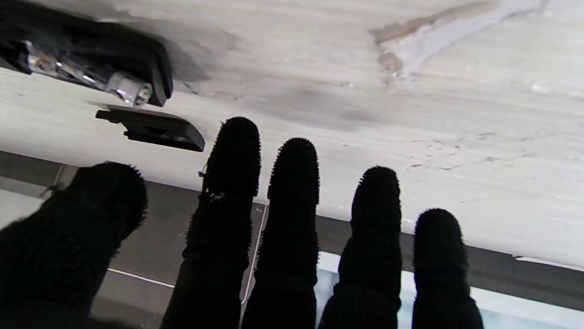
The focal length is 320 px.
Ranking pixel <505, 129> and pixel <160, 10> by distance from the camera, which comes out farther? pixel <505, 129>
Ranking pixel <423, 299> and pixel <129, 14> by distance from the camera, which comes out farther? pixel <423, 299>
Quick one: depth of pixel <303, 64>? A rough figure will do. 102 millimetres
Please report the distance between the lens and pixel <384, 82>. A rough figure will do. 104 millimetres
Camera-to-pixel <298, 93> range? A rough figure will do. 120 millimetres
